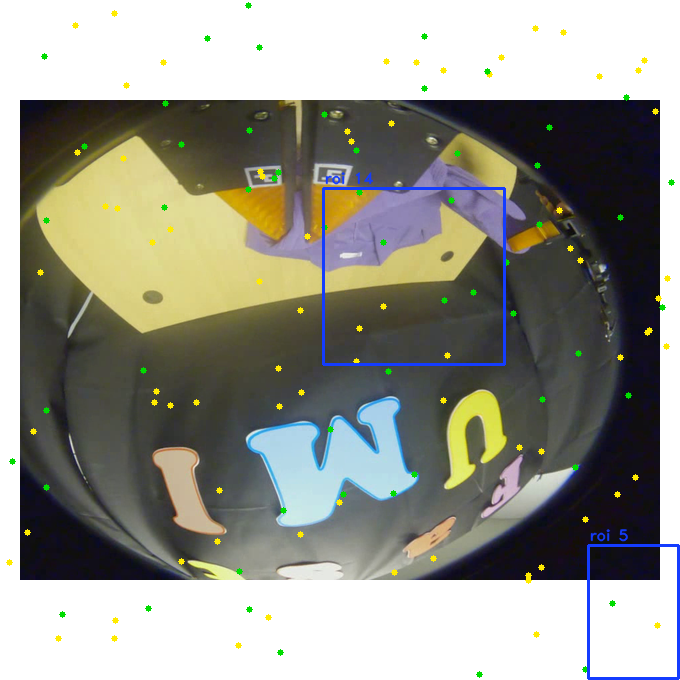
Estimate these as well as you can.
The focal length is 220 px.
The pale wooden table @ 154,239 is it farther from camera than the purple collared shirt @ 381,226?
no
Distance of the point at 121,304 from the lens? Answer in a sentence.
The photo places the point at 121,304 at a depth of 30.0 centimeters.
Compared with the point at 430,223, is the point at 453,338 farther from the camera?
yes
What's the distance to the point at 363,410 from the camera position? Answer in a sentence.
The distance between the camera and the point at 363,410 comes out to 45.5 centimeters.
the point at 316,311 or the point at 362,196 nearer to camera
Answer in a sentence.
Of the point at 316,311 and the point at 362,196, the camera is closer to the point at 362,196.
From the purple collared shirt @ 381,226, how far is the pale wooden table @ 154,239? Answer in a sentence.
The distance from the purple collared shirt @ 381,226 to the pale wooden table @ 154,239 is 45.3 centimeters.
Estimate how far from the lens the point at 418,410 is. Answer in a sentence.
Relative to the camera, the point at 418,410 sits at a depth of 48.7 centimeters.
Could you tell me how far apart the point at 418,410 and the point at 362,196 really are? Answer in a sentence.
Taking depth into account, the point at 418,410 and the point at 362,196 are 52.4 centimeters apart.
